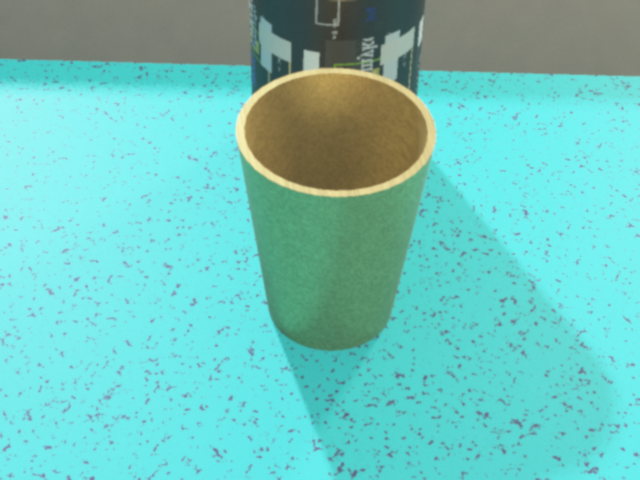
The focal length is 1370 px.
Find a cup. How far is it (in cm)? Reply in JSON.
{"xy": [329, 233], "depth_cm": 48.7}
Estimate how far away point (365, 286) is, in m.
0.516
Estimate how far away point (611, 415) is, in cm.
52.3
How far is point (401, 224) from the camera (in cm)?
50.0
